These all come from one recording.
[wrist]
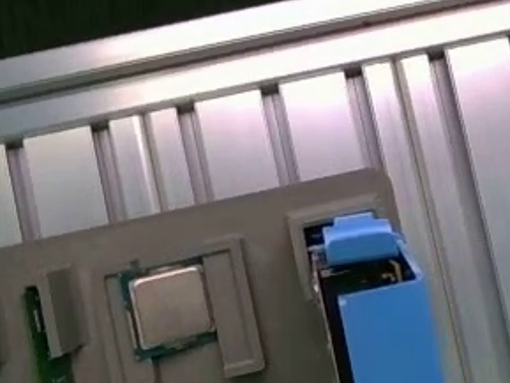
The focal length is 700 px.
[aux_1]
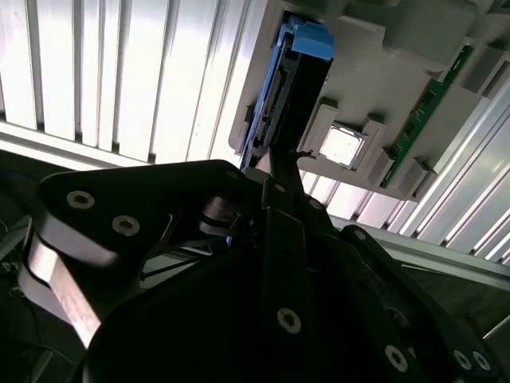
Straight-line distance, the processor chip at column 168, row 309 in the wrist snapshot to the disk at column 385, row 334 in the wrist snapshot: 16.1 centimeters.
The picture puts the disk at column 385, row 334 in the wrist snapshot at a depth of 16.0 centimeters.
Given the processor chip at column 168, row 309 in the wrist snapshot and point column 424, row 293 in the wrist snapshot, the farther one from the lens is the processor chip at column 168, row 309 in the wrist snapshot.
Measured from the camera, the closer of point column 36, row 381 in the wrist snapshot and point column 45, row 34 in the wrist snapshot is point column 36, row 381 in the wrist snapshot.
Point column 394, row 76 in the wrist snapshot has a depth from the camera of 31.6 centimeters.
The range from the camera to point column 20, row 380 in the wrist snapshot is 32.1 centimeters.
